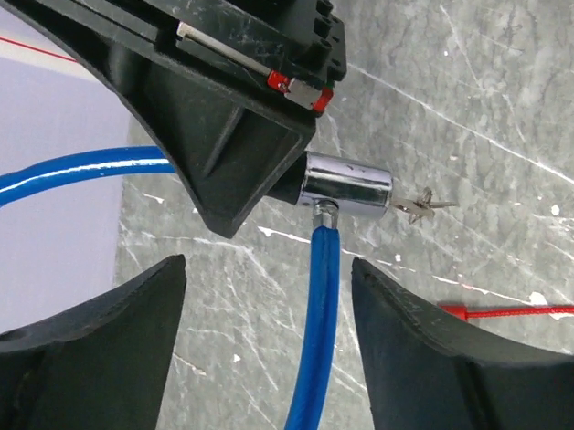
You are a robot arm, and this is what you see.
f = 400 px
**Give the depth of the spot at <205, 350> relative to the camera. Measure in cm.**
55.0 cm

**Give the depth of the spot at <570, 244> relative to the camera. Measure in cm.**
32.9 cm

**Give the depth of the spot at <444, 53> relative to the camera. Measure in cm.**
37.4 cm

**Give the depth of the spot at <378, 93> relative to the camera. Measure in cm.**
40.9 cm

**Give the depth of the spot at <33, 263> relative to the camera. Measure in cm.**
54.1 cm

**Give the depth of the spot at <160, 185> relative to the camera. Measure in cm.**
58.5 cm

